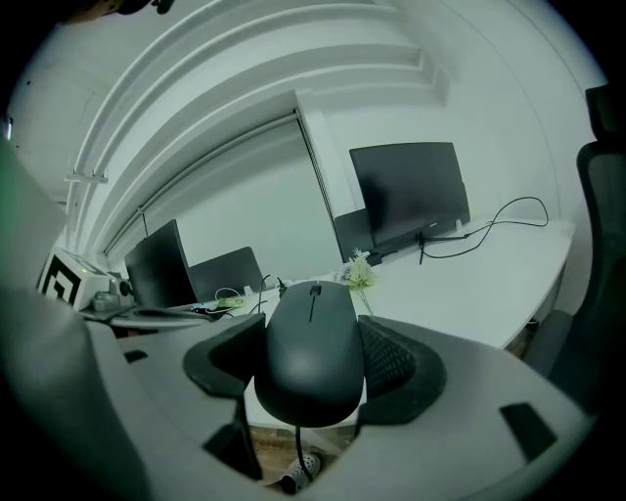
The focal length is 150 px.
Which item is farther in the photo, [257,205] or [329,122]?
[257,205]

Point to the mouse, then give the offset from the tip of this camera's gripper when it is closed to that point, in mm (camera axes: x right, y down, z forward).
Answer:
(311, 368), offset (6, 8, -45)

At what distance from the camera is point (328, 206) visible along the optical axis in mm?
896

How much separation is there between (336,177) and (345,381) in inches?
28.74

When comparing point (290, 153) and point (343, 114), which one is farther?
point (290, 153)

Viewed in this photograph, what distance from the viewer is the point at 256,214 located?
92.2 cm

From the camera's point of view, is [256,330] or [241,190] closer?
[256,330]

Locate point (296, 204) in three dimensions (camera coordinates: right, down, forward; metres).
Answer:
(-0.104, -0.262, 0.901)

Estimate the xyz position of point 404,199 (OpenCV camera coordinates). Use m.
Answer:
(0.344, -0.177, 0.495)

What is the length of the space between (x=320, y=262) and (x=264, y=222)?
0.448 m

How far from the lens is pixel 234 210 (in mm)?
923

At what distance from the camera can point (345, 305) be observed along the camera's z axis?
0.322 feet

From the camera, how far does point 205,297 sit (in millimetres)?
732

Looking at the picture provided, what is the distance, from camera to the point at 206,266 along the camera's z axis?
2.287ft

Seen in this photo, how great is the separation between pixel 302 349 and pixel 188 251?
1.373 meters

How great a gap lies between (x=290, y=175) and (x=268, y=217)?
0.301 metres

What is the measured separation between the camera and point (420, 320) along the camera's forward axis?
0.256m

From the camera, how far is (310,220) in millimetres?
915
